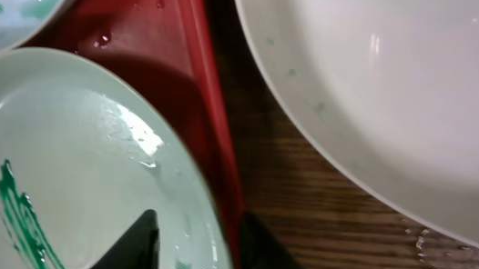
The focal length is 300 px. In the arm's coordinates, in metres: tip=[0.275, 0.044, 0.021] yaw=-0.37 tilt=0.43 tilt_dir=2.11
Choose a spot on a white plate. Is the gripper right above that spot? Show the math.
White plate: pixel (38, 111)
Going straight down, the gripper lands at: (221, 190)
Gap right in the picture ≈ -0.093 m
Gap up in the picture ≈ 0.027 m
Picture right, in the arm's axes = (cos(yaw), sin(yaw)) = (cos(-0.37), sin(-0.37)) = (0.932, -0.362)
Picture up, in the arm's axes = (-sin(yaw), cos(yaw)) = (0.362, 0.932)
Move = gap right * picture right + gap up * picture up = -0.093 * (0.932, -0.362) + 0.027 * (0.362, 0.932) = (-0.077, 0.059) m
New position = tip + move = (0.275, 0.044) + (-0.077, 0.059) = (0.198, 0.103) m
Distance to move = sqrt((-0.077)^2 + 0.059^2) = 0.097 m
Lined up (within 0.02 m)? 0.097 >= 0.02, so no
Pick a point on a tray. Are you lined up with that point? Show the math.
Tray: pixel (133, 25)
Going straight down, the gripper lands at: (221, 190)
Gap right in the picture ≈ -0.040 m
Gap up in the picture ≈ 0.067 m
Picture right, in the arm's axes = (cos(yaw), sin(yaw)) = (cos(-0.37), sin(-0.37)) = (0.932, -0.362)
Picture up, in the arm's axes = (-sin(yaw), cos(yaw)) = (0.362, 0.932)
Move = gap right * picture right + gap up * picture up = -0.040 * (0.932, -0.362) + 0.067 * (0.362, 0.932) = (-0.013, 0.077) m
New position = tip + move = (0.275, 0.044) + (-0.013, 0.077) = (0.262, 0.121) m
Distance to move = sqrt((-0.013)^2 + 0.077^2) = 0.078 m
Lined up (within 0.02 m)? 0.078 >= 0.02, so no
